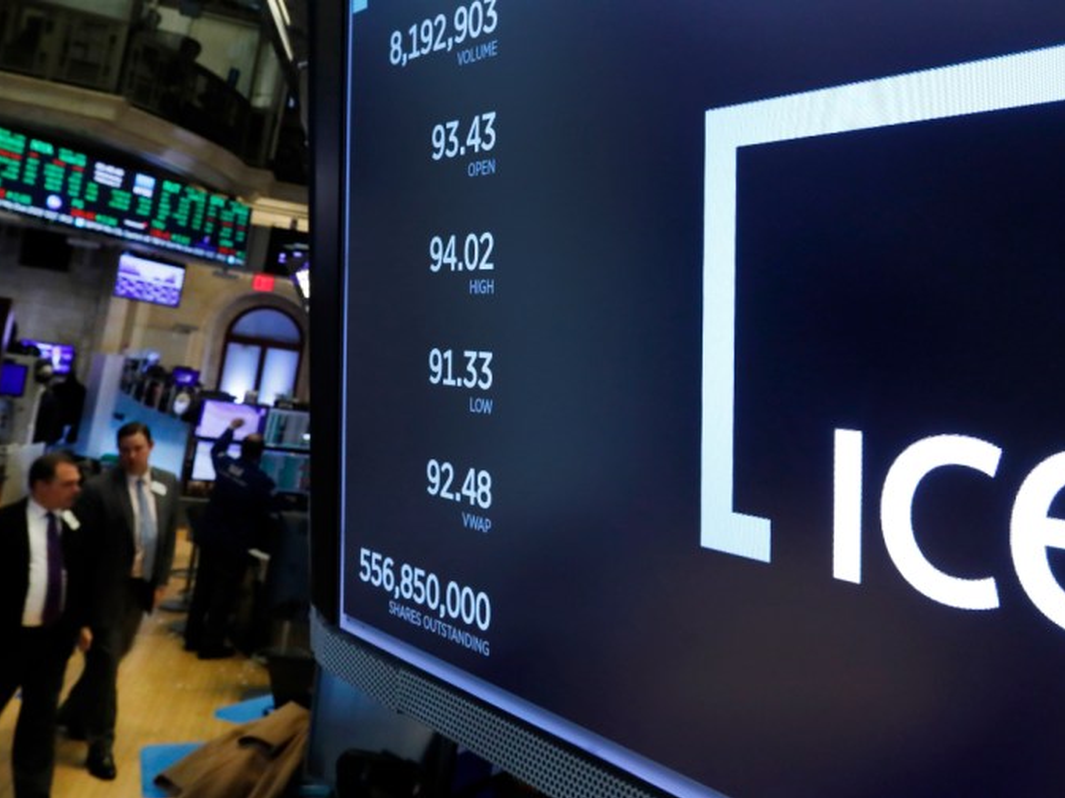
- Determine the physical width of the suit jacket at (121, 540). Reply in plain English.
- Just about 0.5 meters.
- How long is the suit jacket at (121, 540) at its longest point? Reply in plain English.
- I'd put the suit jacket at (121, 540) at 0.8 meters.
- In the real world, how long is the man in dark suit at (119, 581)? Reply in plain English.
- 1.8 meters or so.
